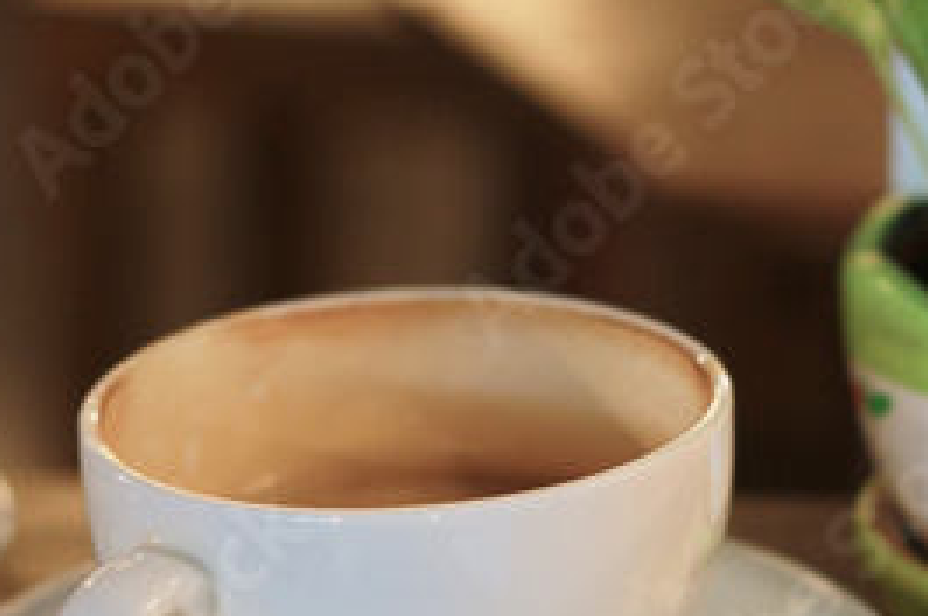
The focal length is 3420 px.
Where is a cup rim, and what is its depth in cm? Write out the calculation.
Pixel: (442, 299)
Opposite edges: (78, 425), (730, 376)
Span in the image = sqrt((730 - 78)^2 + (425 - 376)^2) = 654 px
Real span ≈ 10.1 cm
Distance = focal length * real span / span in the image = 3420 * 10.1 / 654 = 52.8 cm
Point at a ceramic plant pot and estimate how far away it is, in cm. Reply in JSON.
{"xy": [905, 397], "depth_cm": 57.1}
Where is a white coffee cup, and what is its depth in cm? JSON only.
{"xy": [390, 547], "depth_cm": 48.3}
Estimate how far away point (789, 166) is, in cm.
75.2
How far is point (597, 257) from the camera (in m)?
0.77
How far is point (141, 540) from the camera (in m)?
0.50
